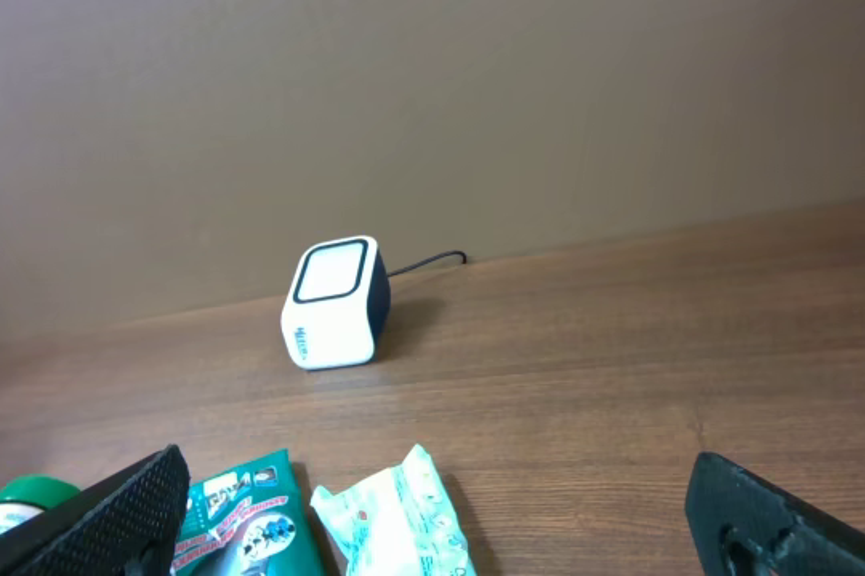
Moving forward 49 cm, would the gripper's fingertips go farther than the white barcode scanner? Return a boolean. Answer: True
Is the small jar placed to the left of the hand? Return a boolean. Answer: True
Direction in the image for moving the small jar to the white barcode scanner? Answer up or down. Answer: Up.
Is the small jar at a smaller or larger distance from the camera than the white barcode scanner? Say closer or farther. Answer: Closer.
